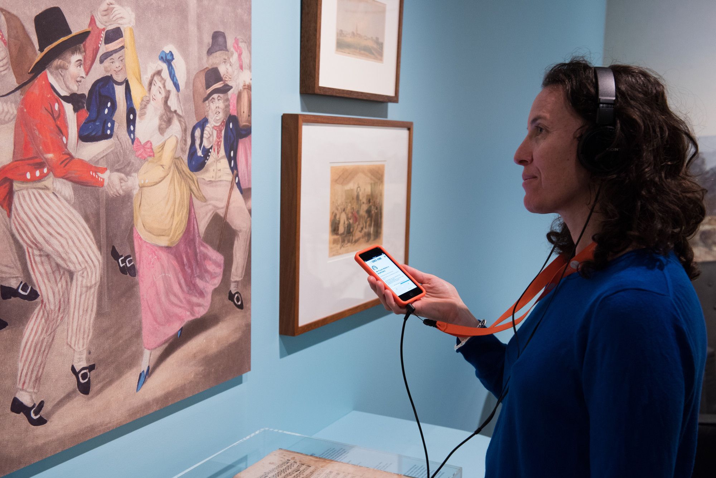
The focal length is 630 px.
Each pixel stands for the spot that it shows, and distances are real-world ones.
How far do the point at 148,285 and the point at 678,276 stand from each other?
87cm

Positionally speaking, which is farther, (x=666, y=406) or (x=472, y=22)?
(x=472, y=22)

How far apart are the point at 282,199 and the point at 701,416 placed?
6.30ft

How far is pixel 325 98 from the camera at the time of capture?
5.46 feet

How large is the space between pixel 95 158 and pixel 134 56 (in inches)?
7.7

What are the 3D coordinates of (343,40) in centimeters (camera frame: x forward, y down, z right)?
(164, -51, -4)

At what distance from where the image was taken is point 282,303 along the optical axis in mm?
1559

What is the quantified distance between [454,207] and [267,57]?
47.3 inches

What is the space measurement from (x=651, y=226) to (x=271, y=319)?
0.93 meters

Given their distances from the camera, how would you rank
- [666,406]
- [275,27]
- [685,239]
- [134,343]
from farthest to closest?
[275,27]
[134,343]
[685,239]
[666,406]

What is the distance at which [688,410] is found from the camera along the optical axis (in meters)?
0.82

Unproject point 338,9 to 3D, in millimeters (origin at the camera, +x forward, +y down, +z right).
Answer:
(1596, -578, -50)

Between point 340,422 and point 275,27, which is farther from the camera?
point 340,422

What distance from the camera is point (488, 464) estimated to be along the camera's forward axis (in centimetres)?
104

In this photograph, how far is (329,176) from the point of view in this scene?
1653 millimetres

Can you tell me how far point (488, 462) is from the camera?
1.04 metres

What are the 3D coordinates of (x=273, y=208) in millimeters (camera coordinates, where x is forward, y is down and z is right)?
(1515, -72, -202)

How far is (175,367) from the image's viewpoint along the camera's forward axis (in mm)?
1238

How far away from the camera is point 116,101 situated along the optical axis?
1062 millimetres

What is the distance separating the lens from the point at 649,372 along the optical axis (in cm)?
74

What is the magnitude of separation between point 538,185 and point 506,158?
1.91 meters

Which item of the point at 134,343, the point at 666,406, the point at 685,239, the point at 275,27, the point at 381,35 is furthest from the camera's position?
the point at 381,35
